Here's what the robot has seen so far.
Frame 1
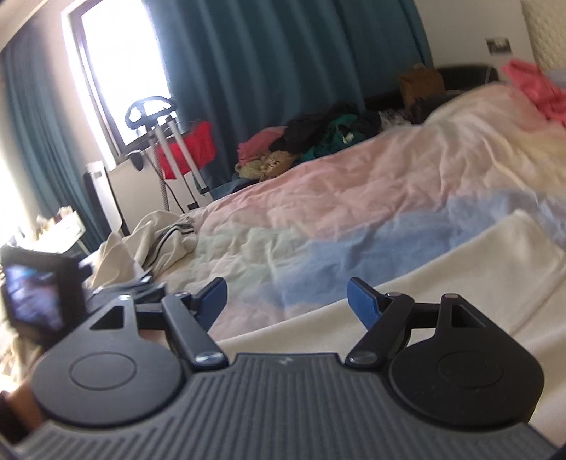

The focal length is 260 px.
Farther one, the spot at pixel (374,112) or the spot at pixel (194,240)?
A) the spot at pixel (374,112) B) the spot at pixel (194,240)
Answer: A)
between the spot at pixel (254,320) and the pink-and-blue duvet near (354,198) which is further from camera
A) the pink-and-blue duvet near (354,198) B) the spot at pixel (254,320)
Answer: A)
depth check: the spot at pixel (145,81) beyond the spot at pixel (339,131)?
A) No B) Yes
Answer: B)
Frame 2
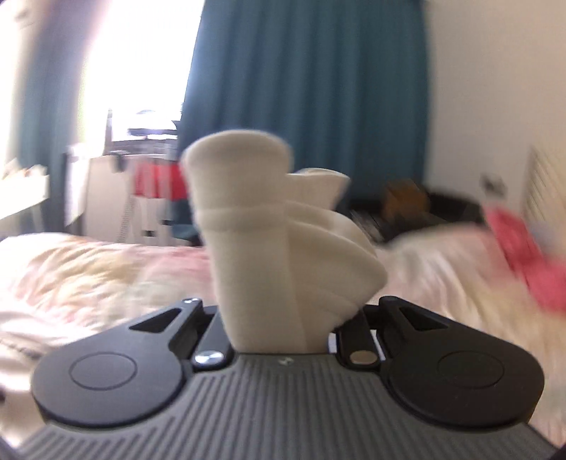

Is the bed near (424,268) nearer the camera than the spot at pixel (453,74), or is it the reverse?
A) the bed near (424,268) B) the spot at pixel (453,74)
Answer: A)
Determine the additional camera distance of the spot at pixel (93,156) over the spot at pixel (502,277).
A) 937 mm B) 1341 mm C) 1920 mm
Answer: A)
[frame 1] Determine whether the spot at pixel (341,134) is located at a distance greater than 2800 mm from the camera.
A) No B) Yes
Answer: A)
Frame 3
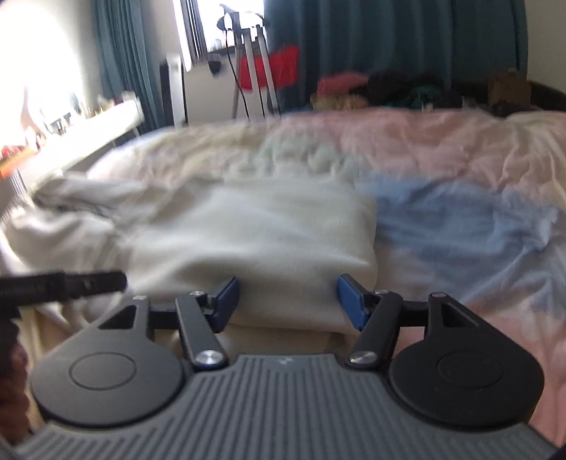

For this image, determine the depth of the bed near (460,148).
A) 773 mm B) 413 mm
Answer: B)
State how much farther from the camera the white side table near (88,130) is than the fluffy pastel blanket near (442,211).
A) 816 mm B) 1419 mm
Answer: A)
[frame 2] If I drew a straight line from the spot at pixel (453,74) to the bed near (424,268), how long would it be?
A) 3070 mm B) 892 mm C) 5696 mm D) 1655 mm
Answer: D)
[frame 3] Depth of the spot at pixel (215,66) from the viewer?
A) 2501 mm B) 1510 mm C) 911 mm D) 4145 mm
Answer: B)
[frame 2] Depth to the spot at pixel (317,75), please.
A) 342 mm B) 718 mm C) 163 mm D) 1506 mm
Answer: D)
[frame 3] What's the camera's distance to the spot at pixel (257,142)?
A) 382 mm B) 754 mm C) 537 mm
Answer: C)
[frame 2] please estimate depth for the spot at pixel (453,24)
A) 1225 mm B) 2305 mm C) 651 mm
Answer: A)
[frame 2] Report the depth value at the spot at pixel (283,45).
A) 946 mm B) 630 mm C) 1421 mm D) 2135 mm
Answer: C)
